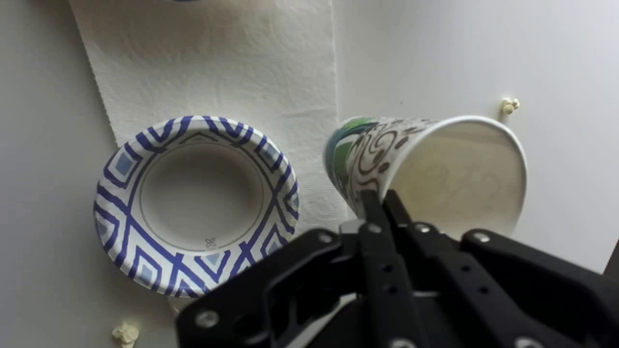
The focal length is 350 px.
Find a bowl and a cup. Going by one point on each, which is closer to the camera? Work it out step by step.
Bowl: at (196, 201), depth ≈ 30.0 cm
Cup: at (450, 162), depth ≈ 20.5 cm
Comparison: 20.5 < 30.0
Closer to the camera: cup
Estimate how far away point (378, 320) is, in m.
0.08
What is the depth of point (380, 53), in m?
0.32
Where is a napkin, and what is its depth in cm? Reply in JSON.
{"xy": [226, 58], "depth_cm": 27.1}
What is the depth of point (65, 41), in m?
0.24
